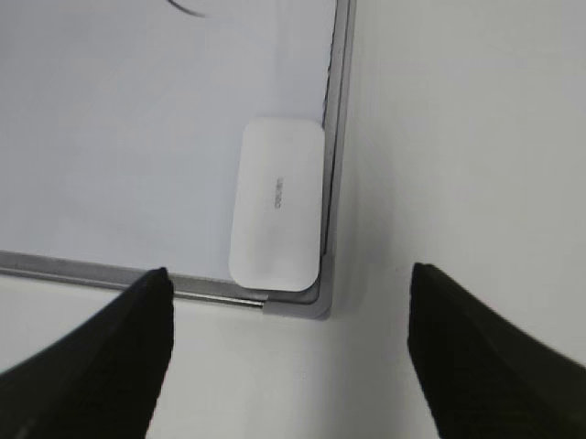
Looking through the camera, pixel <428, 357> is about 10.8 centimeters away.
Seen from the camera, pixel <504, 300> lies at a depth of 31.1 centimeters.
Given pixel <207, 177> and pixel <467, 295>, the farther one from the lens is pixel <207, 177>.
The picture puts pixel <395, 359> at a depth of 30.0 centimeters.
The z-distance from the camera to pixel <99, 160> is 34.3 centimeters.
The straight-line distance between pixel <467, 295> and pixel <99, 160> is 31.0 centimeters.
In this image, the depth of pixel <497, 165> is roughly 34.3 centimeters.
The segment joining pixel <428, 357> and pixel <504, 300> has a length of 23.4 centimeters.
